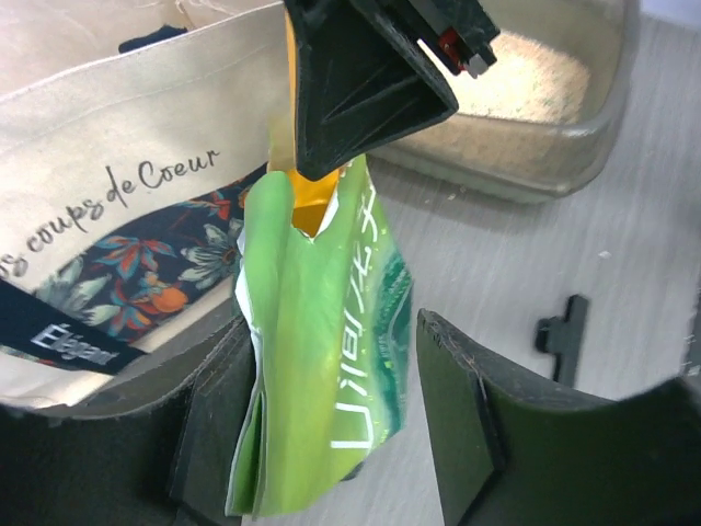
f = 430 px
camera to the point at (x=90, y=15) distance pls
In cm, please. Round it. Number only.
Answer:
30
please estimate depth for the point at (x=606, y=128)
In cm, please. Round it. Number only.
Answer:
37
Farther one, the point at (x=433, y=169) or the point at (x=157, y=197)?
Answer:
point at (x=433, y=169)
